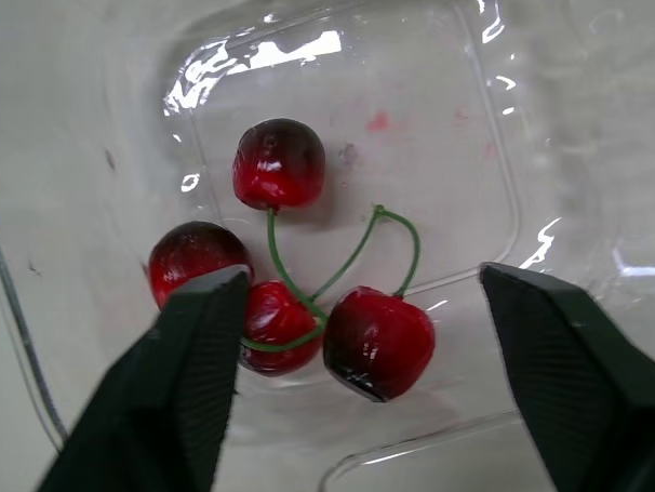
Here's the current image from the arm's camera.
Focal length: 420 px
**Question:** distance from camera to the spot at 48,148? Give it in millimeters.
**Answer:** 157 millimeters

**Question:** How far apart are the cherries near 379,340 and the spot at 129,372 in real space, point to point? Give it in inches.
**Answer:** 2.6 inches

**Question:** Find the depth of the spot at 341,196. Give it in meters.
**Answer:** 0.152 meters

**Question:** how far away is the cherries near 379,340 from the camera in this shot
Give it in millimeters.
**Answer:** 113 millimeters

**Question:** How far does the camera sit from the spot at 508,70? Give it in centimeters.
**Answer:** 14.5 centimeters

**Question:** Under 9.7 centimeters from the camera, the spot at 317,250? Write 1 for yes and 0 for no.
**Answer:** 0

